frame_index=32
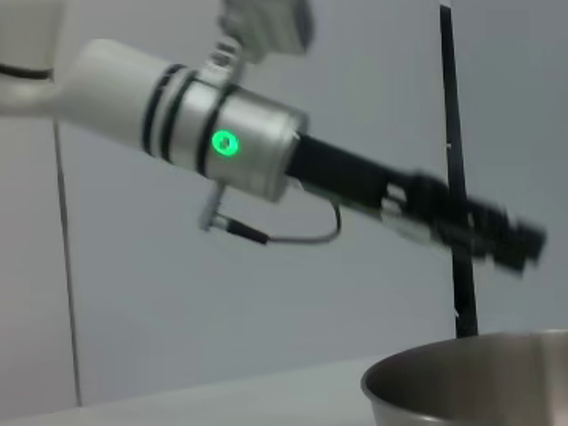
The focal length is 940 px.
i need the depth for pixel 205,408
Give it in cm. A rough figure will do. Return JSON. {"estimate_cm": 81}
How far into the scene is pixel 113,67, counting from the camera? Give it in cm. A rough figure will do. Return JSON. {"estimate_cm": 53}
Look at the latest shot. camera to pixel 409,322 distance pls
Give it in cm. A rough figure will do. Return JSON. {"estimate_cm": 98}
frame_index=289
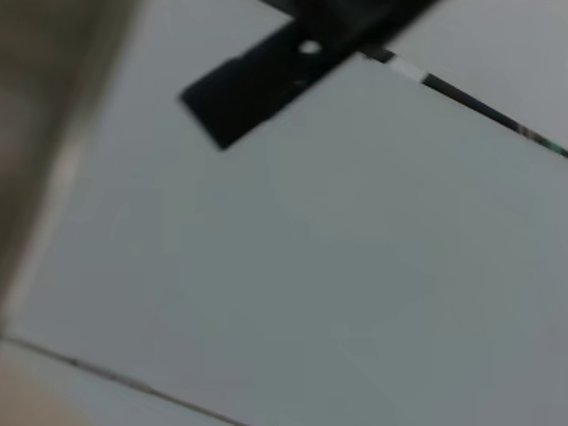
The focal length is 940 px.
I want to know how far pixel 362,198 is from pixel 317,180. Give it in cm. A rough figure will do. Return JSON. {"estimate_cm": 4}
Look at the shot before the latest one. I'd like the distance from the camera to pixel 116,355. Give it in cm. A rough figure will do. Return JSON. {"estimate_cm": 87}
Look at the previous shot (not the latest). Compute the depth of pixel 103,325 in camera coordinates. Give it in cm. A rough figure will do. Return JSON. {"estimate_cm": 86}
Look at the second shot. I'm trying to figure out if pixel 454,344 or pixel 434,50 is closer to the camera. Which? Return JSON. {"estimate": "pixel 454,344"}
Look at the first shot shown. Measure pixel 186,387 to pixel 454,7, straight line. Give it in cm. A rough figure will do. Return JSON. {"estimate_cm": 47}
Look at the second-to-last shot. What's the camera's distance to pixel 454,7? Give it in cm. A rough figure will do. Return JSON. {"estimate_cm": 97}
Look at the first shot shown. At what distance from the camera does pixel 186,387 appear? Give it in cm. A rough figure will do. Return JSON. {"estimate_cm": 89}
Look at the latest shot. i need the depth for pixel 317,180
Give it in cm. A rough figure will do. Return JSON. {"estimate_cm": 71}
